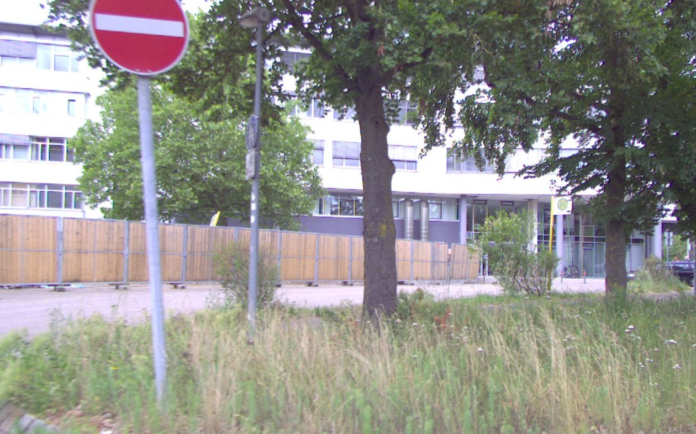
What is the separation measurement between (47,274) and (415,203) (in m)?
32.8

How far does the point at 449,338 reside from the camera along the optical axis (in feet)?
21.5

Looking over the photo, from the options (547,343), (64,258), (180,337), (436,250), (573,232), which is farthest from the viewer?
(573,232)

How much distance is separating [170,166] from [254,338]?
23.4 m

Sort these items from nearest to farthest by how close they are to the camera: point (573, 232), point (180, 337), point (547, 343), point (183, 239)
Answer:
1. point (180, 337)
2. point (547, 343)
3. point (183, 239)
4. point (573, 232)

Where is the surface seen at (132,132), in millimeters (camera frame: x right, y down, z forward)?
(-10708, -4009, 27683)

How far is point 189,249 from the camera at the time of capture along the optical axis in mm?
19300

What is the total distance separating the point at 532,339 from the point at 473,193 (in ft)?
127

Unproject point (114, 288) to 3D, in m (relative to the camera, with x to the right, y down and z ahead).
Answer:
(-7.78, 2.30, 18.22)

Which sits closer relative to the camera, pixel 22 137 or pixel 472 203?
pixel 22 137

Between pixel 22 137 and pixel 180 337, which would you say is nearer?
pixel 180 337

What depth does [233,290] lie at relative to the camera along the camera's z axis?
11.1 m

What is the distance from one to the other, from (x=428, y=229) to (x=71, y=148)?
26293mm

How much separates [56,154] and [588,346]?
2000 inches

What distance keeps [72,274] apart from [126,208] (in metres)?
13.7

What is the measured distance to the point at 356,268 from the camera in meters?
24.9

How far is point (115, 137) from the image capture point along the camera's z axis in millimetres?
29617

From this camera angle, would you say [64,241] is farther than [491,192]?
No

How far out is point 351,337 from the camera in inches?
281

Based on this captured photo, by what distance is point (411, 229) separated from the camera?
43.6 meters

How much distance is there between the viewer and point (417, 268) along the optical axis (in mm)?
27451

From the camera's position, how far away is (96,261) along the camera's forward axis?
17327mm

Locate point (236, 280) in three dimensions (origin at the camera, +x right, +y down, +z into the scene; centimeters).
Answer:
(-229, 127, 1119)
